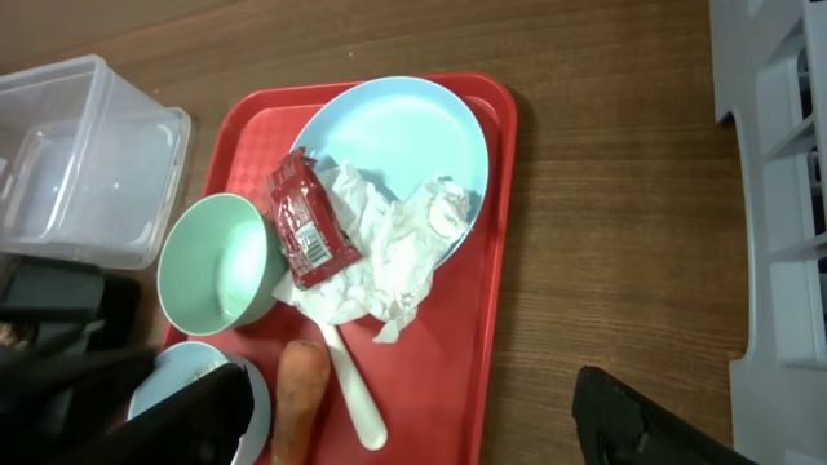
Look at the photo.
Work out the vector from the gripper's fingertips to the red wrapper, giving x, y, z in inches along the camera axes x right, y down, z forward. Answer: -2.7, -0.8, 8.8
